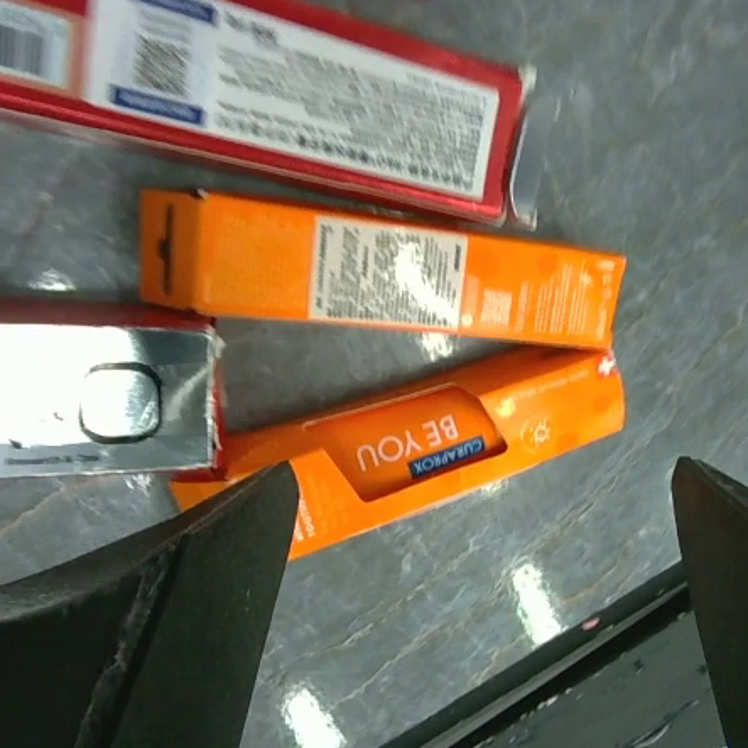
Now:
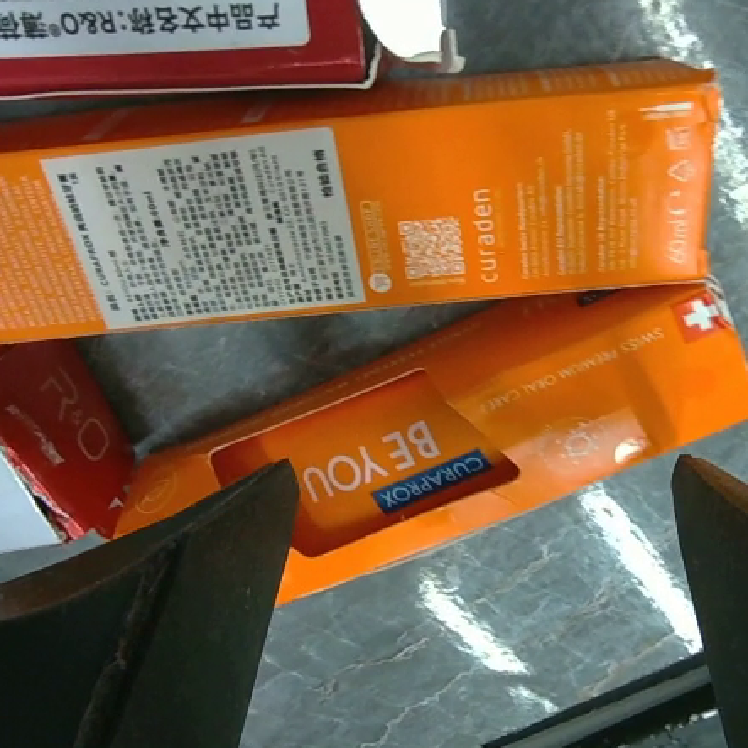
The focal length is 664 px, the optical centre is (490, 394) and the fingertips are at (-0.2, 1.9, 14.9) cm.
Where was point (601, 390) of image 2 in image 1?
[556, 402]
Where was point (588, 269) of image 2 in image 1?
[562, 333]
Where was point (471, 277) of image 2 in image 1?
[510, 326]
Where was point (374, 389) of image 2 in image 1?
[422, 393]
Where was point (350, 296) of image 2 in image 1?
[449, 324]
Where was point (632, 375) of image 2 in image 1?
[571, 396]
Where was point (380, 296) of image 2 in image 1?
[465, 327]
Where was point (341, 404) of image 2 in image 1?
[400, 401]
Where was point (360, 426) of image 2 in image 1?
[408, 416]
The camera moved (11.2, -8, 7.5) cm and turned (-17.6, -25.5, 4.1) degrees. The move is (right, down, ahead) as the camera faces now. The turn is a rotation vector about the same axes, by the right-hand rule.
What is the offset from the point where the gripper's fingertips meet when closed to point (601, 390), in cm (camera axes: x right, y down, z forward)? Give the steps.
In image 1: (556, 402)
Lens distortion: small
Corrected for the turn = (556, 402) rotated by (17.6, 25.5, -4.1) degrees = (899, 153)
Disparity in x = 899 - 601 = 298 px
Pixels from centre = 899 - 490 = 409 px
Depth = (focal length * move right - pixels from centre * move ahead) / disparity = (664 * 11.2 - 409 * 7.5) / 298 = (7436.8 - 3067.5) / 298 = 4369.3 / 298 = 14.7 cm
Right of the camera = (x - centre x) * depth / focal length = (601 - 490) * 14.7 / 664 = 2.5 cm
Down from the camera = (y - centre y) * depth / focal length = (390 - 394) * 14.7 / 664 = -0.1 cm
From the fingertips = (right, down, depth) - fingertips = (2.5, -0.1, 14.7) - (-0.2, 1.9, 14.9) = (2.7, -2.0, -0.2) cm
Would the fingertips close on that exact spot? maybe
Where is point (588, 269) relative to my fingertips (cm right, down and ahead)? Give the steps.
In image 1: (562, 333)
Lens distortion: small
Corrected for the turn = (562, 333) rotated by (17.6, 25.5, -4.1) degrees = (911, 60)
Disparity in x = 911 - 588 = 323 px
Pixels from centre = 911 - 490 = 421 px
Depth = (focal length * move right - pixels from centre * move ahead) / disparity = (664 * 11.2 - 421 * 7.5) / 323 = (7436.8 - 3157.5) / 323 = 4279.3 / 323 = 13.2 cm
Right of the camera = (x - centre x) * depth / focal length = (588 - 490) * 13.2 / 664 = 1.9 cm
Down from the camera = (y - centre y) * depth / focal length = (269 - 394) * 13.2 / 664 = -2.5 cm
From the fingertips = (right, down, depth) - fingertips = (1.9, -2.5, 13.2) - (-0.2, 1.9, 14.9) = (2.1, -4.4, -1.7) cm
Would the fingertips close on that exact spot? no
